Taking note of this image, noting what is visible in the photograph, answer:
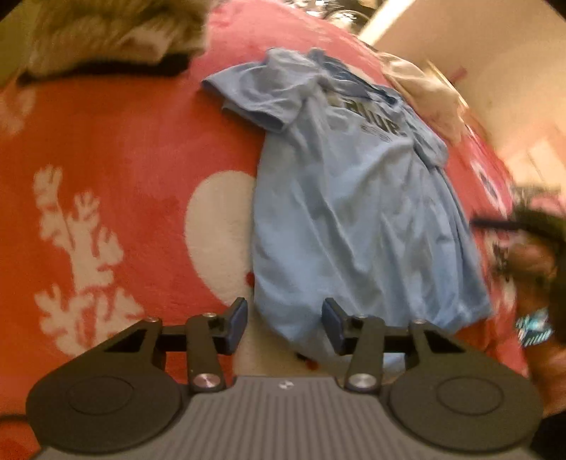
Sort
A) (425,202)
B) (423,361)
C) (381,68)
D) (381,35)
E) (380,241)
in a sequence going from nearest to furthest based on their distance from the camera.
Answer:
(423,361) < (380,241) < (425,202) < (381,68) < (381,35)

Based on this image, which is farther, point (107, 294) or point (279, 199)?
point (279, 199)

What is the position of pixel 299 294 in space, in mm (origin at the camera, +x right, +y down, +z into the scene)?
(10, 36, 176)

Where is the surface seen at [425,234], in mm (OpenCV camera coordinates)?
(180, -9, 303)

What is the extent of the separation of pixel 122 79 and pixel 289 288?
10.24 inches

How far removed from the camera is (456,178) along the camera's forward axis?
1.583 feet

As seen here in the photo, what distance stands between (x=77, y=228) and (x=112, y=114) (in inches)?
4.37

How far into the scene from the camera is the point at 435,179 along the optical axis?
394mm

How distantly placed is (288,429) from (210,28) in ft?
1.53

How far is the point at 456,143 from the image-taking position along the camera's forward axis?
25.02 inches

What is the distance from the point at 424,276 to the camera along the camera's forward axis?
0.27 meters

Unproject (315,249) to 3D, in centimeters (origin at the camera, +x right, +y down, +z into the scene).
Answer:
(2.4, 0.6, 21.2)

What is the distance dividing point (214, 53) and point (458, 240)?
0.44 m

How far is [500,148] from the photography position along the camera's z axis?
114.6 cm

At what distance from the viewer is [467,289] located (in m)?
0.30

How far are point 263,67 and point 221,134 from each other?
0.13 metres

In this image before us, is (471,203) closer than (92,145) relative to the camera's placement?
No

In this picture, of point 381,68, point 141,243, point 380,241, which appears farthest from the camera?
point 381,68

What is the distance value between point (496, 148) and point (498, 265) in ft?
4.30

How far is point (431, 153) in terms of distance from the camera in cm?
42.0

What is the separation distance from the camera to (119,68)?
0.18 meters

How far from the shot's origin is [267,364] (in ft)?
0.53

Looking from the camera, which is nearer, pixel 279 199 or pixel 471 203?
pixel 279 199
